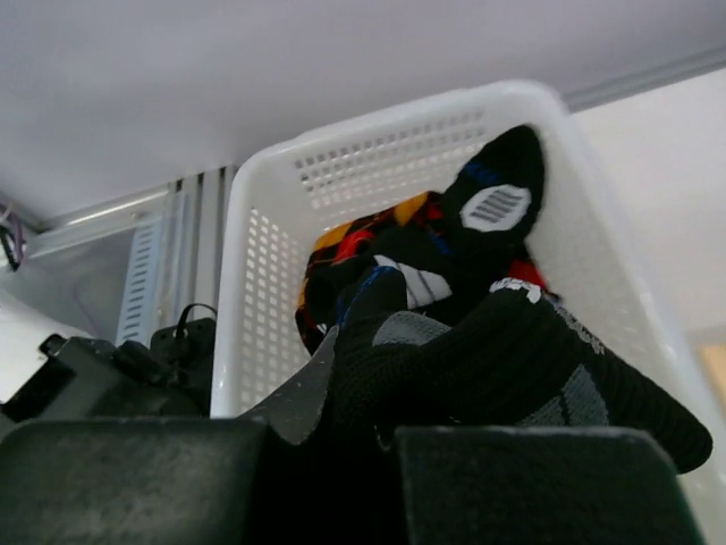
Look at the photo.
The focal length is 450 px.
**Question:** Could you tell me how far apart point 2,237 and point 140,526 really are?
**Answer:** ~67.4 centimeters.

**Question:** quick check: point 351,196 or point 359,86 closer to cam?
**Answer:** Point 351,196.

**Question:** Is point 301,414 more distant from the camera than 20 centimeters? (yes/no)
**Answer:** No.

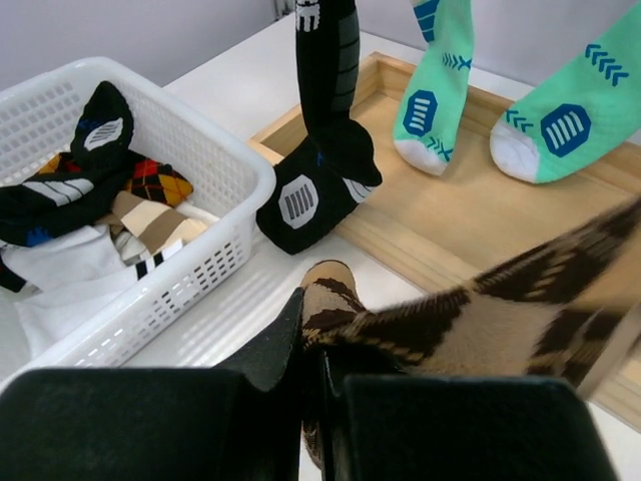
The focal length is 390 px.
**Question:** Could you tell me how far apart point 216,259 and point 107,79 really are?
**Answer:** ~28.8 centimeters.

**Question:** quick check: point 174,268 or point 79,180 closer to cam?
**Answer:** Point 174,268.

**Question:** Is point 363,402 more distant from the camera than 1 centimeter? (yes/no)
**Answer:** Yes.

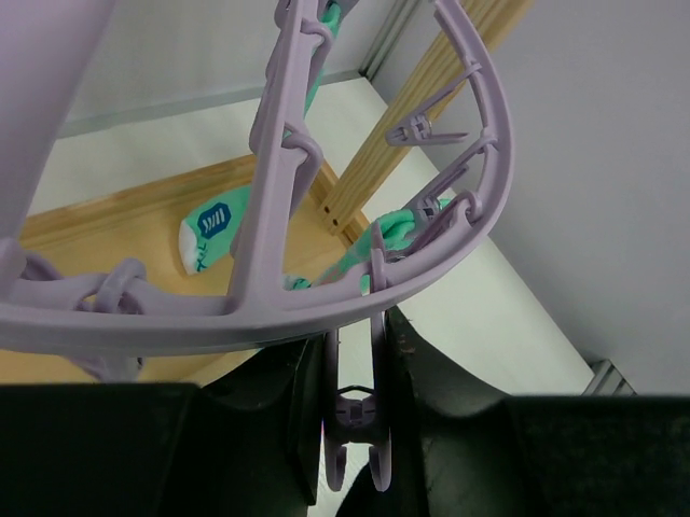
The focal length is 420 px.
**Question:** Could you tell me how far apart point 334,211 and point 378,197 really are?
**Answer:** ~13.4 centimeters.

**Question:** quick check: point 378,197 or point 170,166 closer to cam?
**Answer:** Point 170,166.

**Question:** Is point 560,250 more distant from the camera than 100 centimeters? (yes/no)
**Answer:** No.

